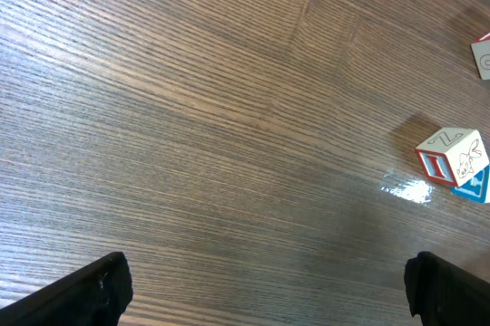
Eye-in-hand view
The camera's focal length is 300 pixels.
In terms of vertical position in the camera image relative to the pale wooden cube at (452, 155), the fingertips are further down.
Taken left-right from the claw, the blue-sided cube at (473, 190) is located 15.0 centimetres to the right.
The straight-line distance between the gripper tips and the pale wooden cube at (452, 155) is 16.3 centimetres.
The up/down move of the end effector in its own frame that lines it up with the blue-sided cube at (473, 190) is 4.2 centimetres down.
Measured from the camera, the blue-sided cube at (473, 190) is 21.8 centimetres away.
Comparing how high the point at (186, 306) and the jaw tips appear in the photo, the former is lower.
